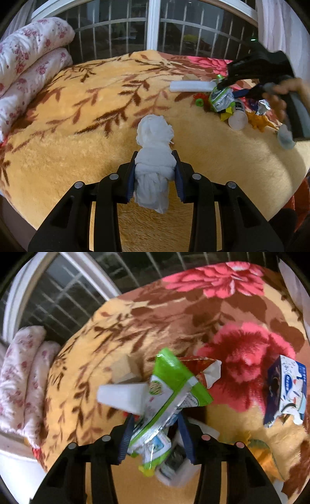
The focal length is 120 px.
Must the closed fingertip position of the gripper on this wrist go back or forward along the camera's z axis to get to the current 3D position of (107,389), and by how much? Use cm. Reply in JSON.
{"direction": "forward", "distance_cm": 4.8}

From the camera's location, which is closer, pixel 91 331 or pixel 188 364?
pixel 188 364

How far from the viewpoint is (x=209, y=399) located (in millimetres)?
110

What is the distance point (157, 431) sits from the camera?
10.5 centimetres

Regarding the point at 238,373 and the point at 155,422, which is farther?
the point at 238,373

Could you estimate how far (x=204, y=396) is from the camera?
111 millimetres

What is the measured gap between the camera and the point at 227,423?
0.13 m

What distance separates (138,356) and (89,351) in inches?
7.39

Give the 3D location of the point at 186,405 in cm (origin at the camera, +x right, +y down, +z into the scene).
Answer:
(2.9, 1.8, 11.3)

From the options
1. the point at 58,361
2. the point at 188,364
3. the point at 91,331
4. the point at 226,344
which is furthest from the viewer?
the point at 58,361

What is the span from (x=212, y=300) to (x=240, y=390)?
20.5 cm

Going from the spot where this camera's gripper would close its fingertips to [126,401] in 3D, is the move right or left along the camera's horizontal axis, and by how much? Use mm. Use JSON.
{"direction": "left", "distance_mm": 39}

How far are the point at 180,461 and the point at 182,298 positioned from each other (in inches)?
12.58

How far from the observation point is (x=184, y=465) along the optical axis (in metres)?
0.10

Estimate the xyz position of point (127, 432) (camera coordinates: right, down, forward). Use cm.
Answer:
(-2.3, 3.6, 8.7)

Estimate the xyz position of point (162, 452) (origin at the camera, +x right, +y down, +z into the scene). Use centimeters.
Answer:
(0.6, 6.4, 10.3)

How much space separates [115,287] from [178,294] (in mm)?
243

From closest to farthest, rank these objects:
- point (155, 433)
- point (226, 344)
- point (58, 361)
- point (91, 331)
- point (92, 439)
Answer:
point (155, 433) < point (226, 344) < point (92, 439) < point (91, 331) < point (58, 361)

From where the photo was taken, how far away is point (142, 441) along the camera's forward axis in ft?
0.36

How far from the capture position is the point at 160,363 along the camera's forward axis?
113 mm

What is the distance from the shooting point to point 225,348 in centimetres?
15.5

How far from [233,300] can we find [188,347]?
0.18 m

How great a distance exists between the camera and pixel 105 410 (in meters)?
0.21

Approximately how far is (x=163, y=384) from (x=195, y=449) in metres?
0.06

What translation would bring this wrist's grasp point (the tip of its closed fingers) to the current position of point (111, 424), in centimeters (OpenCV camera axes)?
(-8.0, 3.3, 6.7)

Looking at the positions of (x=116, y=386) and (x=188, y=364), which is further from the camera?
(x=116, y=386)

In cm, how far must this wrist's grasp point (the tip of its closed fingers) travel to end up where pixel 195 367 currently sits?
7.4
